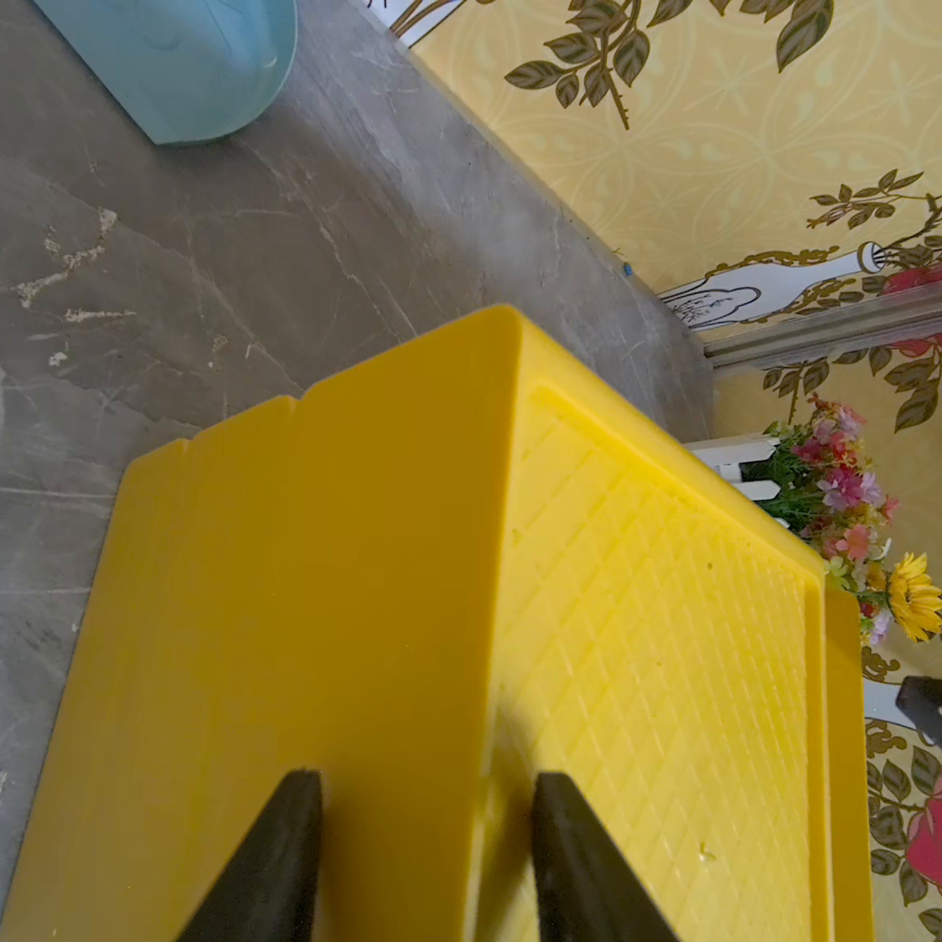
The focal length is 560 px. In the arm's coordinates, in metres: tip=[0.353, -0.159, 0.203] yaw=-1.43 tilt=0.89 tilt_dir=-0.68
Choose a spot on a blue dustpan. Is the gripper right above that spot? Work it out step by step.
Blue dustpan: at (190, 60)
Where the gripper would land: (415, 806)
Gap right in the picture ≈ 0.027 m (measured parallel to the ground, though from here the point appears left of the landing spot)
Gap up in the picture ≈ 0.270 m
Picture right, in the arm's axes = (cos(yaw), sin(yaw)) = (cos(-1.43), sin(-1.43)) = (0.140, -0.990)
Picture up, in the arm's axes = (-sin(yaw), cos(yaw)) = (0.990, 0.140)
Move = gap right × picture right + gap up × picture up = 0.027 × (0.140, -0.990) + 0.270 × (0.990, 0.140) = (0.271, 0.011) m
Target = tip + move = (0.353, -0.159) + (0.271, 0.011) = (0.624, -0.148) m
Distance to move = √(0.271² + 0.011²) = 0.271 m
Lined up (within 0.02 m)? 0.271 ≥ 0.02, so no
